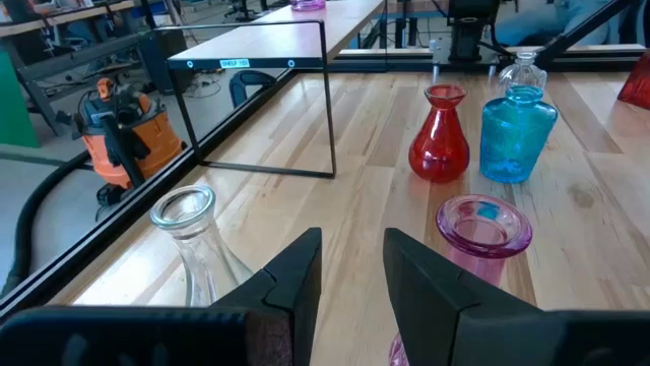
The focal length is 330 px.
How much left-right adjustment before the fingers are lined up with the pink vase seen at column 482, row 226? right: 5.2 centimeters
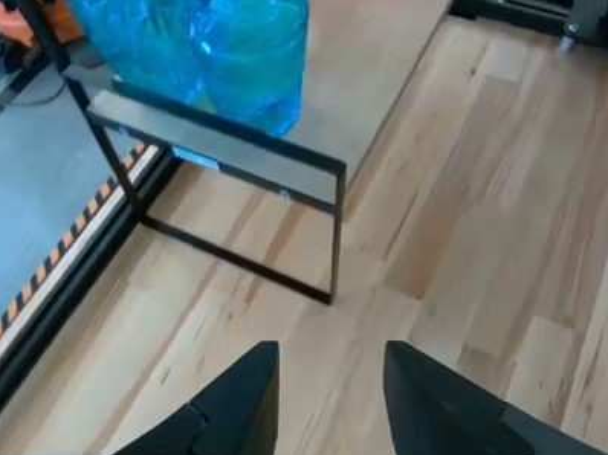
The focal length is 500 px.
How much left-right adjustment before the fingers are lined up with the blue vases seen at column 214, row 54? left: 5.4 centimeters
